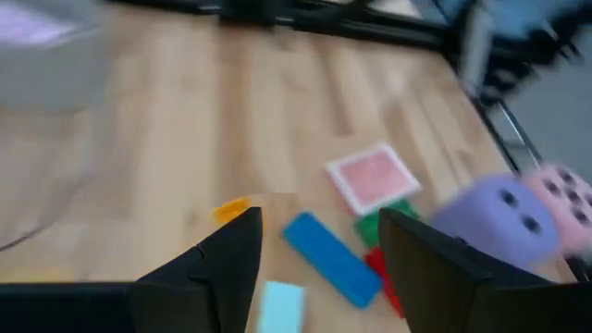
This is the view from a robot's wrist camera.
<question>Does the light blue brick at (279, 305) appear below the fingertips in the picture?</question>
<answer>yes</answer>
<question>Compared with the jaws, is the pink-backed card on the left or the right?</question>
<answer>right</answer>
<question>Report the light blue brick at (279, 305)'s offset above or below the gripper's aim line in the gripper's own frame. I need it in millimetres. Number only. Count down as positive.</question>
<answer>125</answer>
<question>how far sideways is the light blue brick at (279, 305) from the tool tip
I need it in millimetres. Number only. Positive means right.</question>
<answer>-25</answer>
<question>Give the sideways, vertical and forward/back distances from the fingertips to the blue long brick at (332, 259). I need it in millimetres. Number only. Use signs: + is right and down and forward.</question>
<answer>21, 114, 131</answer>
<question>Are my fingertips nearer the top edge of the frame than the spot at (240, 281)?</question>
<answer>yes</answer>
